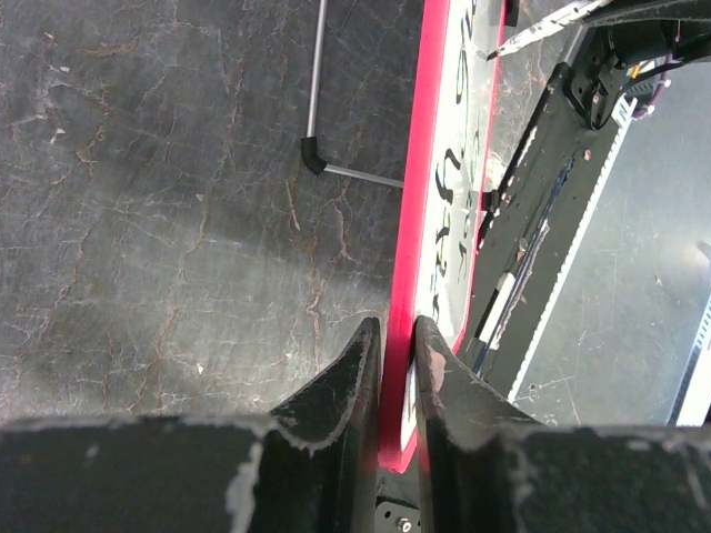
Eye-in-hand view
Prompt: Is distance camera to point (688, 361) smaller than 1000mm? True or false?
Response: true

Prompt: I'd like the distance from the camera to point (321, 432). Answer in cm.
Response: approximately 7.1cm

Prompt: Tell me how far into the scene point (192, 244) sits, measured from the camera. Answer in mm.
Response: approximately 300mm

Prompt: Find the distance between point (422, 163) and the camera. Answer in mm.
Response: approximately 121mm

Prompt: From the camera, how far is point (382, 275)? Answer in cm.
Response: approximately 37.2cm

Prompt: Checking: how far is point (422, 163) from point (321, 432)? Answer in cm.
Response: approximately 7.5cm

